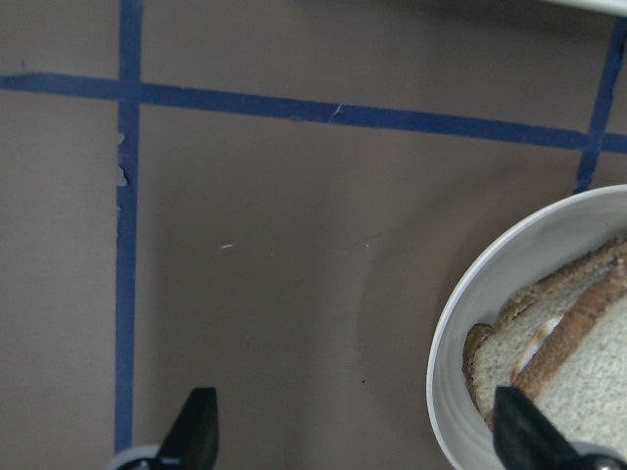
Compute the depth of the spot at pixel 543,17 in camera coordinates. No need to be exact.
222 mm
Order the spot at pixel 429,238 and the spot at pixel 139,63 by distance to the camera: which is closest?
the spot at pixel 139,63
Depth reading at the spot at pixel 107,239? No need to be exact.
231 mm
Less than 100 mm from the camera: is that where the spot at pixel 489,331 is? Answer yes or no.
no
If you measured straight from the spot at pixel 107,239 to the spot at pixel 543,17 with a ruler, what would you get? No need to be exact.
244 mm
